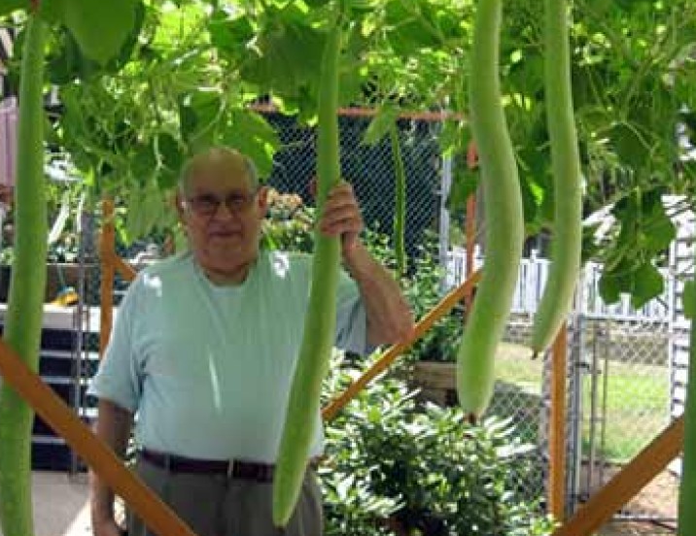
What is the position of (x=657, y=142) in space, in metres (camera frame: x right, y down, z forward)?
(0.47, -0.19, 1.78)

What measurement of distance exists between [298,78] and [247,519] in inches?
38.2

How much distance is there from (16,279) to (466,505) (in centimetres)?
316

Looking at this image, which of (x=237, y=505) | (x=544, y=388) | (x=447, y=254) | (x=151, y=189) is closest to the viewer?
(x=237, y=505)

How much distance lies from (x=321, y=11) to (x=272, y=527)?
3.55ft

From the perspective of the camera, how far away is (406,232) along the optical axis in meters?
8.88

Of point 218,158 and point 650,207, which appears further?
point 218,158

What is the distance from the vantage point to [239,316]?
2434 mm

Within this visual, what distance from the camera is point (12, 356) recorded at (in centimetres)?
71

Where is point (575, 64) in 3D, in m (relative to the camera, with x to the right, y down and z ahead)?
(0.35, -0.31, 1.79)

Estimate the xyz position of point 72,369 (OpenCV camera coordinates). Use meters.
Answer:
(-1.49, 0.55, 6.34)

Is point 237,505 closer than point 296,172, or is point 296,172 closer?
point 237,505

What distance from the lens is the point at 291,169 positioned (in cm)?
861

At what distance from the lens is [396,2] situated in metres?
1.83

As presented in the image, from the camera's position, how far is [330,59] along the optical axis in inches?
39.6

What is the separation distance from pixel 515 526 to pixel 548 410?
187 cm

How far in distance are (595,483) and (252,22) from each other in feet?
14.8

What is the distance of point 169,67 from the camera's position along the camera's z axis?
2.16 metres

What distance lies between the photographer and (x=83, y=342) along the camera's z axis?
6.08 metres

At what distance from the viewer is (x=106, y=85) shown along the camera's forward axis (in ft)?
8.28

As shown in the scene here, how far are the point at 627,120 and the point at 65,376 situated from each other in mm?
5396

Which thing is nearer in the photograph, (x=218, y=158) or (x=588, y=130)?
(x=588, y=130)

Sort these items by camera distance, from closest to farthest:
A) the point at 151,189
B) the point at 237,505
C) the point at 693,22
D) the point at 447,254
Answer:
the point at 693,22 < the point at 237,505 < the point at 151,189 < the point at 447,254
